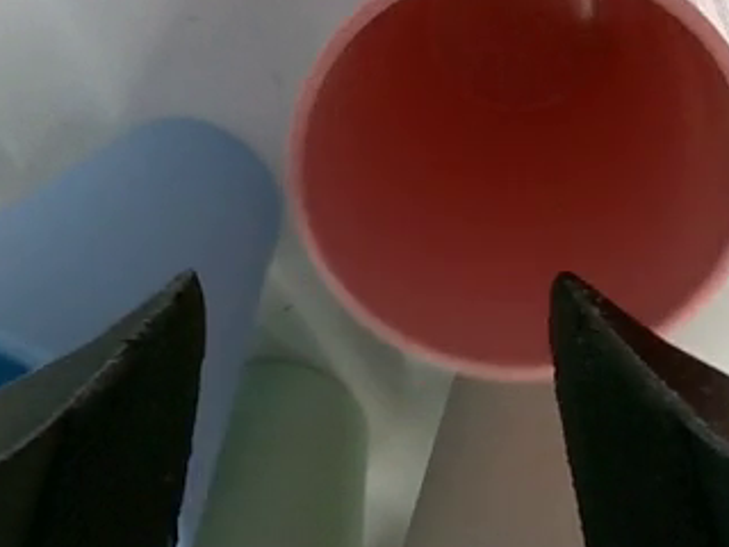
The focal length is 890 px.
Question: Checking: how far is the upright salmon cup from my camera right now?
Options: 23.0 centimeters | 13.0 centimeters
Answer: 23.0 centimeters

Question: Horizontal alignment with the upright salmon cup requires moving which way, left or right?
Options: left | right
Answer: right

